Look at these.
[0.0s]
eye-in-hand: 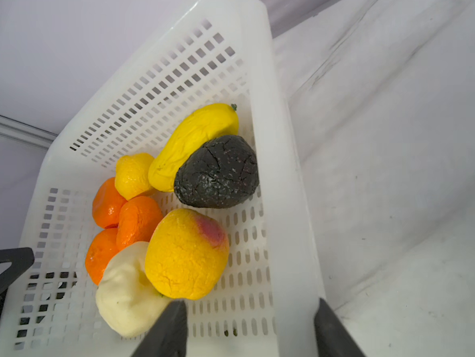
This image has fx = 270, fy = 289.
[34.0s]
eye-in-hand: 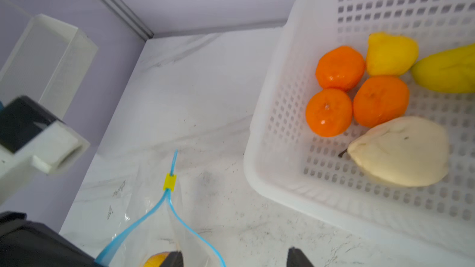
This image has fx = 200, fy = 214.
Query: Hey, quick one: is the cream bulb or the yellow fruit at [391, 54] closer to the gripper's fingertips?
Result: cream bulb
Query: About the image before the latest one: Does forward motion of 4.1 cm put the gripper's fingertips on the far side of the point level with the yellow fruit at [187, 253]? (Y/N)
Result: N
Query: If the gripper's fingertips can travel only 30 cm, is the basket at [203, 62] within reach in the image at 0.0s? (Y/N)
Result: Y
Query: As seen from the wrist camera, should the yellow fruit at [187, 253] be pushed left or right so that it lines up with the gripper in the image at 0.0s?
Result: right
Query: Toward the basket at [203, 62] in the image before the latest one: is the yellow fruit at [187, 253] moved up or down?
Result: up
